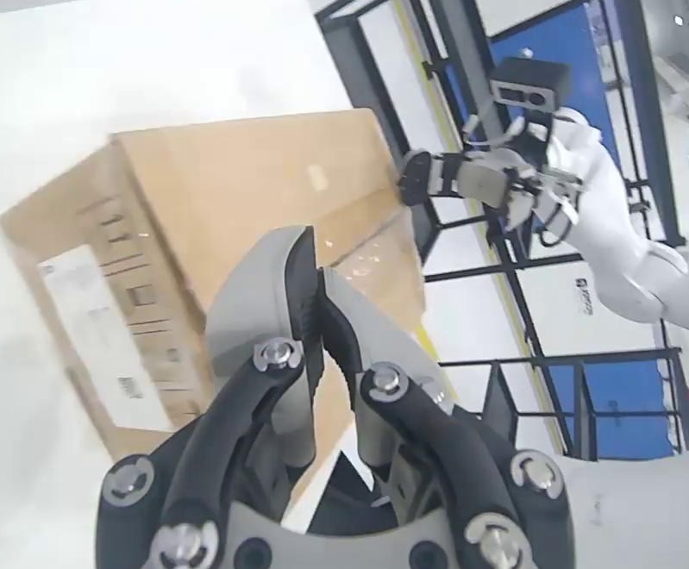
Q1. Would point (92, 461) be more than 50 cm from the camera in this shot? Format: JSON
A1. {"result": false}

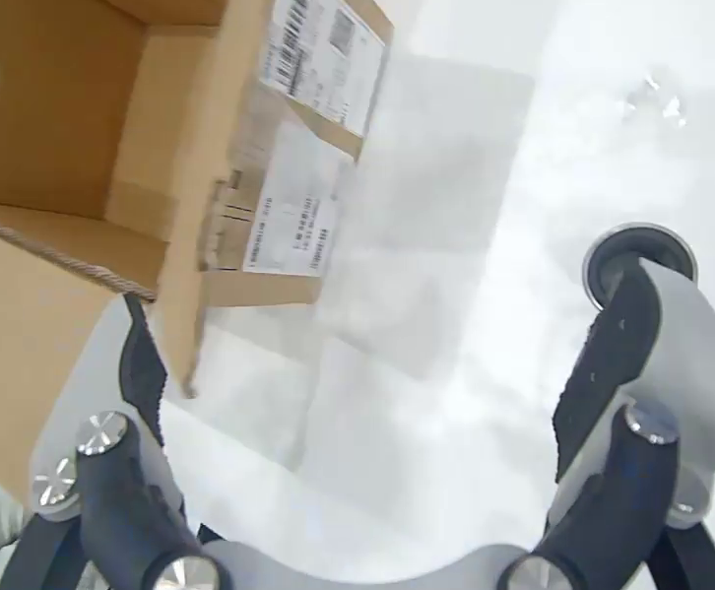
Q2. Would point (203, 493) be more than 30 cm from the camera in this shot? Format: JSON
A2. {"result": true}

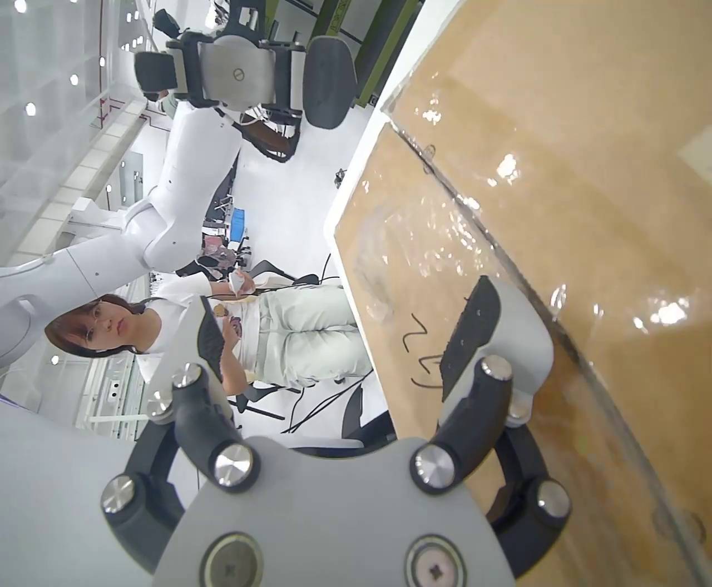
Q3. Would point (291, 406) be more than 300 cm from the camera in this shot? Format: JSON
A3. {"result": false}

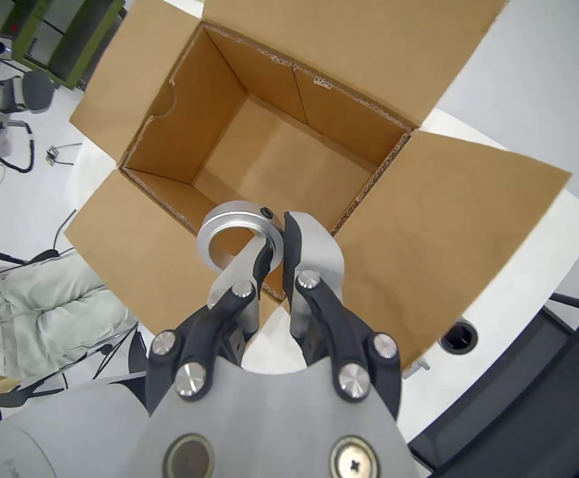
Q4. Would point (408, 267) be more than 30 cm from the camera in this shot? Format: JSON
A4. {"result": false}

